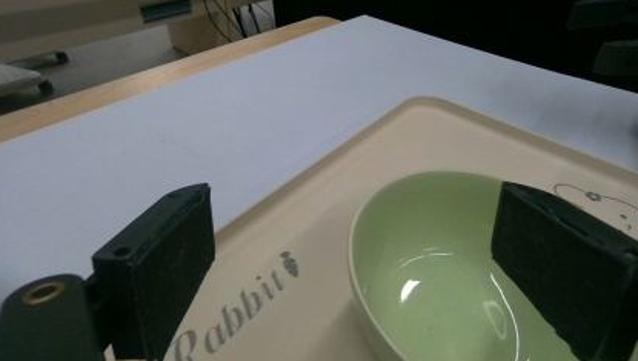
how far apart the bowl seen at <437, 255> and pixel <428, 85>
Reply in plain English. In the real scene, the bowl seen at <437, 255> and pixel <428, 85> are separated by 26.9 cm, point to point.
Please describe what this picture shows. The picture shows an empty green bowl on a beige tray with the word "Rabbit" printed on it, placed on a pale surface, with the dark fingers of a gripper in the foreground.
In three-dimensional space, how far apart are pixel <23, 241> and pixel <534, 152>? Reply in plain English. The direct distance between pixel <23, 241> and pixel <534, 152> works out to 41.6 cm.
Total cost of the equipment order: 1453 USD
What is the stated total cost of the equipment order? 1453 USD
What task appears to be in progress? The gripper appears to be positioned around a green bowl on a tray, possibly to grasp it or to place something in it.
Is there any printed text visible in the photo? Yes, a printed word is visible in the photo.
